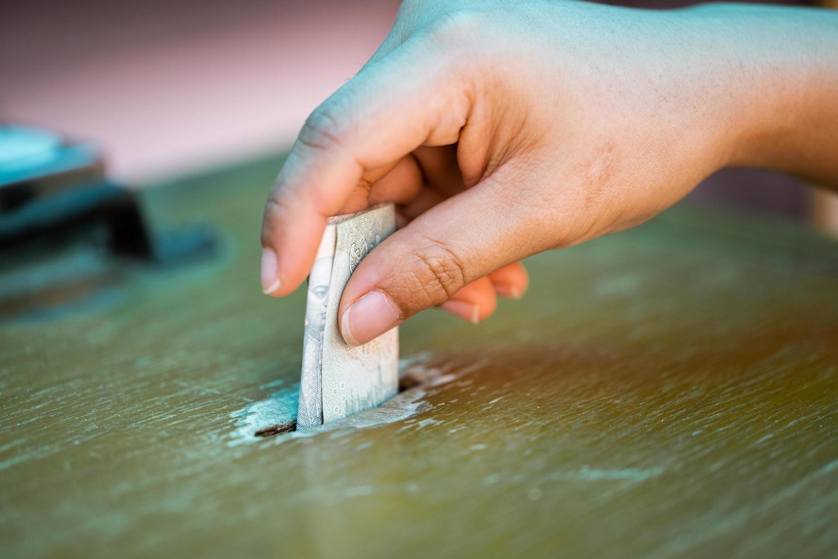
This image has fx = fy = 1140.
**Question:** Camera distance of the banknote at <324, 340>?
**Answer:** Roughly 0.345 m

